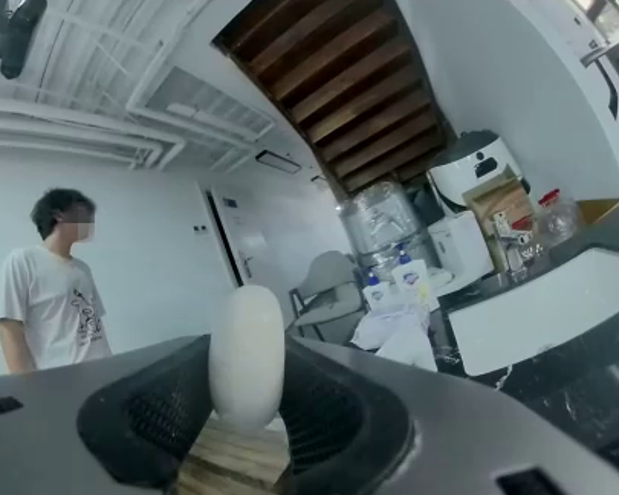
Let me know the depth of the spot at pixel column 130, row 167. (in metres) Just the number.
1.663
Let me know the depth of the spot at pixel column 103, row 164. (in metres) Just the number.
1.443
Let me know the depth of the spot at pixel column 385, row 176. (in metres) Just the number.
2.601
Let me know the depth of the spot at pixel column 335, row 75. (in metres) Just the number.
1.701
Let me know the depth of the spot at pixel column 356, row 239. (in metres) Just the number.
1.777
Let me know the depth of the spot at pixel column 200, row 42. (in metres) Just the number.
1.073
